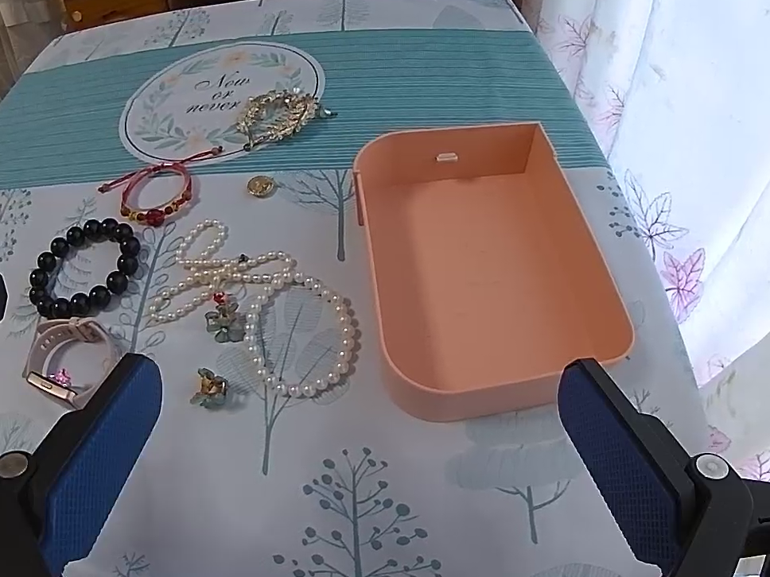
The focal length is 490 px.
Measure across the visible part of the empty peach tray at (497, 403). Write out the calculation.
True size ≈ 13.9 cm
Opposite edges: (371, 285), (600, 248)
Apparent size = √((600 - 371)² + (285 - 248)²) = 232 px
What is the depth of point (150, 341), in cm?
28.1
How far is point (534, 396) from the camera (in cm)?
22.8
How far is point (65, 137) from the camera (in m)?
0.431
